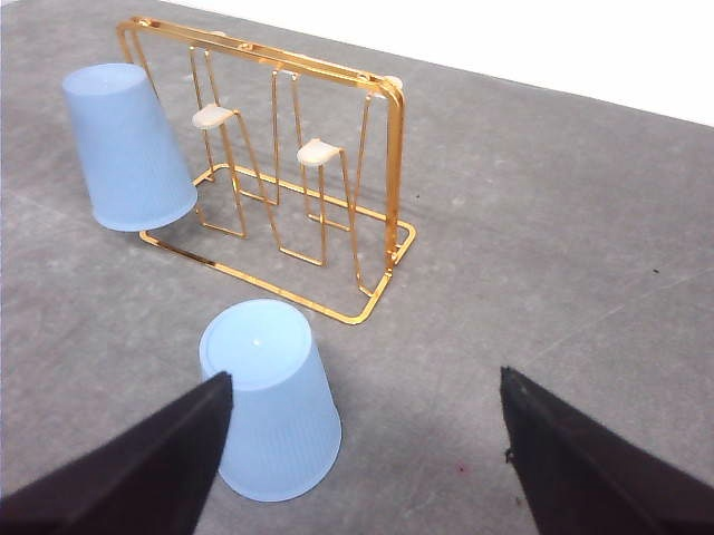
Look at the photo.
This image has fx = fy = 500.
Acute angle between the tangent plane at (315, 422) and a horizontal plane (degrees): 82
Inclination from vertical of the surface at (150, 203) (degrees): 8
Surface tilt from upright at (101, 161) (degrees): 9
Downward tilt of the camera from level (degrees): 47
